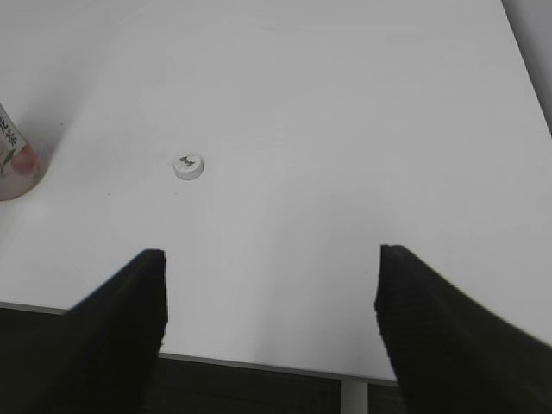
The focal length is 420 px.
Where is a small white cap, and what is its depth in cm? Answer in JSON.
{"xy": [186, 164], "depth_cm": 41.8}
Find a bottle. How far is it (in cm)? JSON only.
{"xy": [20, 168], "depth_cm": 38.9}
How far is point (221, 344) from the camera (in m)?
0.333
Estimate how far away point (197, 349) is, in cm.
33.0
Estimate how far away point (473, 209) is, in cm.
40.9
